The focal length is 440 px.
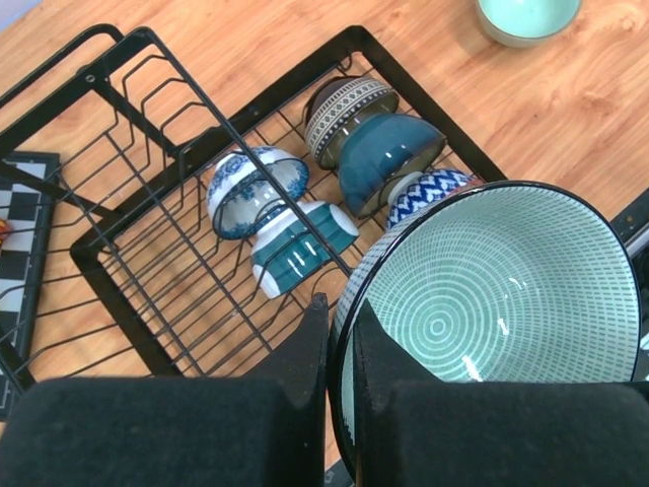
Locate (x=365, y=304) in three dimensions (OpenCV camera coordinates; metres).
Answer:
(0.012, 0.018, 0.128)

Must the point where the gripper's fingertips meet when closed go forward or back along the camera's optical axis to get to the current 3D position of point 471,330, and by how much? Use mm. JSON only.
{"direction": "forward", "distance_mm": 26}

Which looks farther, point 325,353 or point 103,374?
point 103,374

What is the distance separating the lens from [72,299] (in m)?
0.538

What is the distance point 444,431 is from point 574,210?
0.126 m

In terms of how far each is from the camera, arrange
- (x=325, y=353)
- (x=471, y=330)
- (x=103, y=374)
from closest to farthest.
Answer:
(x=325, y=353) < (x=471, y=330) < (x=103, y=374)

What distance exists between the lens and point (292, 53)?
22.31 inches

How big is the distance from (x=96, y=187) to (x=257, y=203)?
219 mm

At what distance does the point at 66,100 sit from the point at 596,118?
554mm

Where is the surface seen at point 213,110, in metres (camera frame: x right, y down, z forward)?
(-0.072, -0.087, 0.289)

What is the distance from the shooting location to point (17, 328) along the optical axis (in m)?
0.516

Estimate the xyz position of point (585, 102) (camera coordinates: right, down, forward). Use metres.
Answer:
(0.321, -0.173, 0.521)

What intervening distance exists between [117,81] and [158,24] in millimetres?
94

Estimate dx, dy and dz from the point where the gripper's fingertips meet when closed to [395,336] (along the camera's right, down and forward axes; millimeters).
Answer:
(21, 16, 18)

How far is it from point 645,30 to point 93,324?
77.0cm

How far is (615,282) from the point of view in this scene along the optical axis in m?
0.143

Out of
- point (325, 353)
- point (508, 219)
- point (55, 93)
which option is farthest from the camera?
point (55, 93)

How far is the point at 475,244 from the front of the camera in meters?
0.160

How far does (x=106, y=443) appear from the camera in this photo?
0.032m

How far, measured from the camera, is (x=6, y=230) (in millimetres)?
522

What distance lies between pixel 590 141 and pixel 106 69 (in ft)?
1.689

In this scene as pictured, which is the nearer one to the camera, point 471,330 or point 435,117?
point 471,330

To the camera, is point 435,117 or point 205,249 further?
point 205,249

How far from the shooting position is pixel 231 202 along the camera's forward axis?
1.530 feet

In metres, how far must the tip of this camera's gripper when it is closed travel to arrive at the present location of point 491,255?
0.060

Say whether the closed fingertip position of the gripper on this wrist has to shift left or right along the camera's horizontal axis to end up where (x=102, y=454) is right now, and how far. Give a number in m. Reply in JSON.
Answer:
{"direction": "left", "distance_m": 0.022}

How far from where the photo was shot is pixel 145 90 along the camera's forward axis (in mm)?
576
